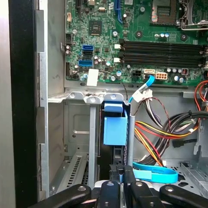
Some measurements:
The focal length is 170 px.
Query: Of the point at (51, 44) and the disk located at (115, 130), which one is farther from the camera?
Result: the point at (51, 44)
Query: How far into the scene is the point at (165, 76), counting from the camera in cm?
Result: about 28.0 cm
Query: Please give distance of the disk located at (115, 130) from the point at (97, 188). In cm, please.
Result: about 5.7 cm
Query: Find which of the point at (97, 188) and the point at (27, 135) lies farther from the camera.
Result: the point at (27, 135)
